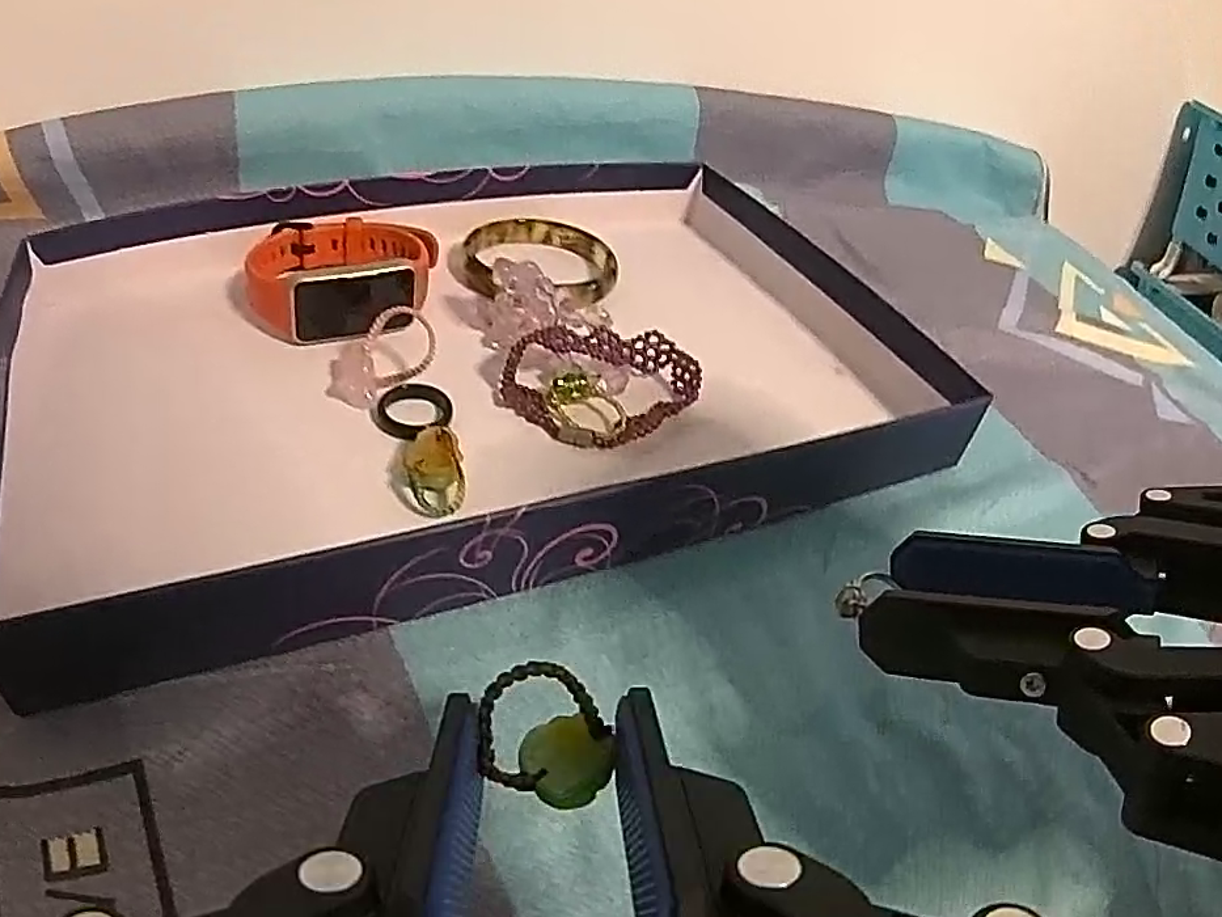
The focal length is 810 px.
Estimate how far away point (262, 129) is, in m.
0.327
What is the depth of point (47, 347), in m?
0.238
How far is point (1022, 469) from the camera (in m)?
0.264
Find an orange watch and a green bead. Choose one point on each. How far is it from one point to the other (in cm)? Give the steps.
Orange watch: pixel (313, 279), depth ≈ 23.8 cm
Green bead: pixel (569, 764), depth ≈ 11.9 cm
Gap in the image plane ≈ 13.4 cm
Depth gap = 23.8 − 11.9 = 11.9 cm
Straight-line distance = √(gap in the image plane² + depth gap²) = √(13.4² + 11.9²) = 17.9 cm
